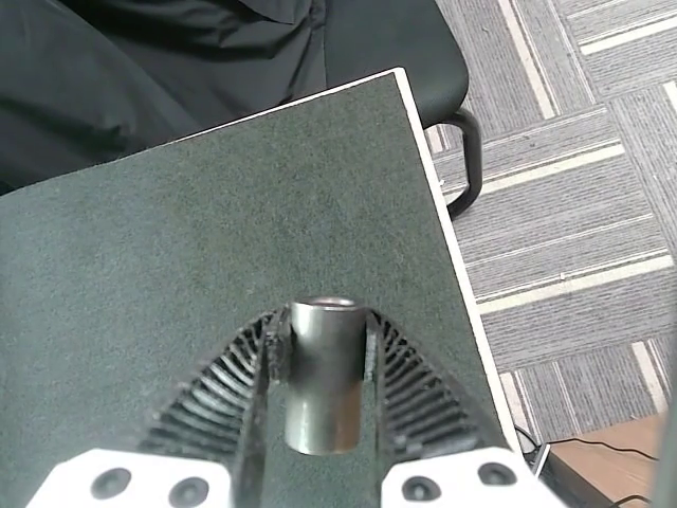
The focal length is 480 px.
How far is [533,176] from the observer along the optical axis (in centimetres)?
89.4

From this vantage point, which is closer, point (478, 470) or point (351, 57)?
point (478, 470)

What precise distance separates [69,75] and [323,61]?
32.4 centimetres

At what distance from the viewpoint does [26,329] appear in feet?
0.983

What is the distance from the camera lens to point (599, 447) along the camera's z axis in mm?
684

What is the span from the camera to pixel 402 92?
0.274m

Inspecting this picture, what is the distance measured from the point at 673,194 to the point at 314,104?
2.678 feet

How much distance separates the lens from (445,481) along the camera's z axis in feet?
0.245

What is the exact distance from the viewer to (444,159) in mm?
942

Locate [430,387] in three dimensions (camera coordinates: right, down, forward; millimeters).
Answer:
(20, 29, 100)

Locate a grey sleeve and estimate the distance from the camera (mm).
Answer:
(324, 376), 125 mm

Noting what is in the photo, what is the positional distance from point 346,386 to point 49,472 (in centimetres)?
24.7

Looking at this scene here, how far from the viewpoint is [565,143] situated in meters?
0.893

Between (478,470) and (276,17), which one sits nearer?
(478,470)

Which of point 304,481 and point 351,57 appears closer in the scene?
point 304,481

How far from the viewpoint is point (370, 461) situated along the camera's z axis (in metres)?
0.244

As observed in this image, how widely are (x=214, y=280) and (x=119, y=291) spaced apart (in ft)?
0.201

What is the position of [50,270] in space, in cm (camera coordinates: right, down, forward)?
(-17.7, 1.5, 30.2)

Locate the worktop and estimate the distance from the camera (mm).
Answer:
(158, 264), 286 mm
